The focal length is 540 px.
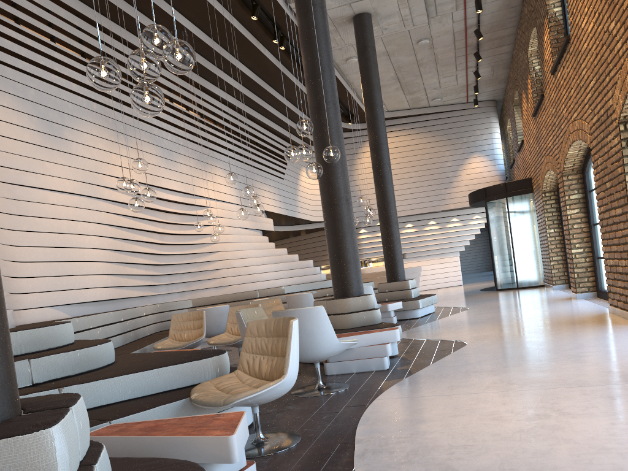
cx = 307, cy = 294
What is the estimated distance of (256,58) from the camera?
451 inches

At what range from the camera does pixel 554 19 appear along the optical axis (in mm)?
8983

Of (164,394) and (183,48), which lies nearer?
(183,48)

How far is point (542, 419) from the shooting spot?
314 cm

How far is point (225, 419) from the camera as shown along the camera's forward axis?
263 centimetres

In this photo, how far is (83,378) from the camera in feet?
11.3

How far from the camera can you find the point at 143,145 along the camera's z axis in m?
8.86

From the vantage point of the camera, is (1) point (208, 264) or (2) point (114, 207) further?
(1) point (208, 264)

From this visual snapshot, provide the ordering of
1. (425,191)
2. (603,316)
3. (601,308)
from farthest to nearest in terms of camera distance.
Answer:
(425,191), (601,308), (603,316)

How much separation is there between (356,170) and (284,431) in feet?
52.3

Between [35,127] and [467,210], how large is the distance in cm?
1554

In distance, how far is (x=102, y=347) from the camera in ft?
12.7

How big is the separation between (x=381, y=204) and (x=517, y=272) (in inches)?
208

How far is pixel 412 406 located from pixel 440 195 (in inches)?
616

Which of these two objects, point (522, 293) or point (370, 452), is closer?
point (370, 452)

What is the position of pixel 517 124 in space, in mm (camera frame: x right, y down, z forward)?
(6093, -4904, 15673)

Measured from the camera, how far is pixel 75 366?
11.9ft

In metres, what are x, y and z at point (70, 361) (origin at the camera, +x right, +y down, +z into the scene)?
(-1.58, 0.45, 3.60)

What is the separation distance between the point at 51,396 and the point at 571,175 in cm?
966

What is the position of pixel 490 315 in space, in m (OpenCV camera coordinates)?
(2.99, 0.35, 8.84)

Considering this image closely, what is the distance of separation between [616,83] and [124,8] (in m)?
6.89

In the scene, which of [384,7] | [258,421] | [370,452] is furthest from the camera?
[384,7]

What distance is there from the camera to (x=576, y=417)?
3.09m
